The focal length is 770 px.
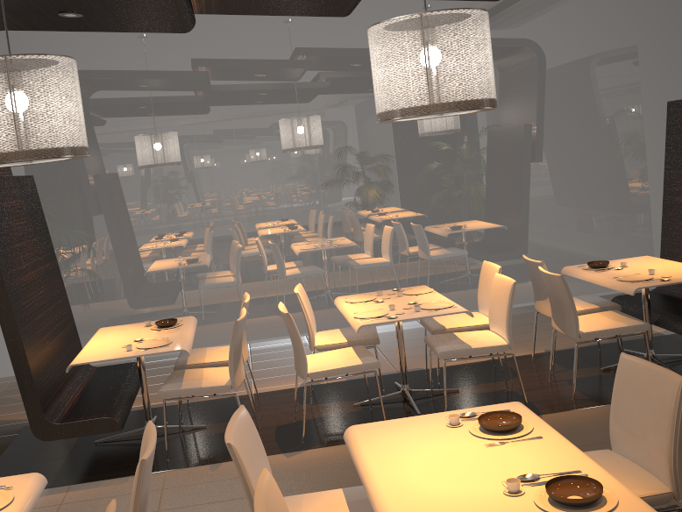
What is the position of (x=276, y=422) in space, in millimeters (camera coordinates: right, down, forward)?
(-466, 1193, 5610)

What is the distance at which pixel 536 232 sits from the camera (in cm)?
821

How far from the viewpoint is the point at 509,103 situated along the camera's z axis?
8018 millimetres

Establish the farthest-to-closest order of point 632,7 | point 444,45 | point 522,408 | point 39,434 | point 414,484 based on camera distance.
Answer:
point 632,7 > point 39,434 > point 444,45 > point 522,408 > point 414,484

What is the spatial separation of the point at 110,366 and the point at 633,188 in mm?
5608

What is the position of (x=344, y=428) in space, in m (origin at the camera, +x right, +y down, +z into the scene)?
(0.02, 1.17, 5.34)

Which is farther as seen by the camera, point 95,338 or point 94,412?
point 95,338

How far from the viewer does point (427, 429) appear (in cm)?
313

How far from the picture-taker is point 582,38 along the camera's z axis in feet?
26.4

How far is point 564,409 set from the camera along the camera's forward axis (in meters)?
5.26

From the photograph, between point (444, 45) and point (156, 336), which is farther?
point (156, 336)

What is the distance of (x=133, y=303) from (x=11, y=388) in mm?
1388

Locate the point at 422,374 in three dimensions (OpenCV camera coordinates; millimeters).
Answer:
(663, 963, 6390)

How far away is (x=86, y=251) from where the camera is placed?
758cm

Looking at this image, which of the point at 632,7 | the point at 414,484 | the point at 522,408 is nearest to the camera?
the point at 414,484

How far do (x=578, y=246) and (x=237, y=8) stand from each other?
4503 millimetres

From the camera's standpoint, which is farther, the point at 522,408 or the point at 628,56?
the point at 628,56

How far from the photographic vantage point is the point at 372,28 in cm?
393

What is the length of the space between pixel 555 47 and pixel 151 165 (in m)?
4.29

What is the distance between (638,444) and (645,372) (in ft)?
0.97

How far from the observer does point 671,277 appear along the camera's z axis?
5584 mm

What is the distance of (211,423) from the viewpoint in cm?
572

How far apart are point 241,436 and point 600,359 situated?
4.12 m
